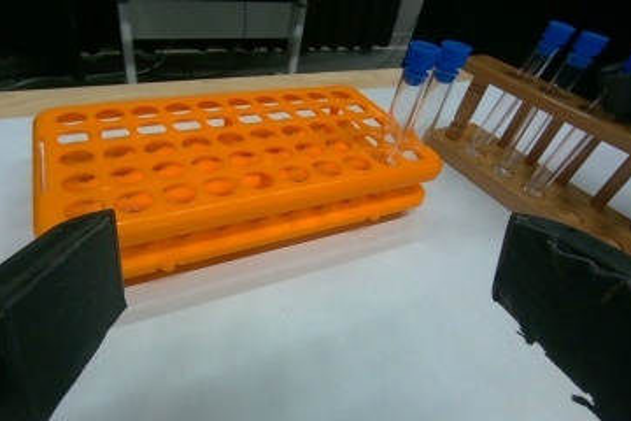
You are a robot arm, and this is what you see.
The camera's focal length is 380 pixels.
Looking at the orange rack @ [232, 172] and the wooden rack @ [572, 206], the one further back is the wooden rack.
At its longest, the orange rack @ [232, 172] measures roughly 0.240m.
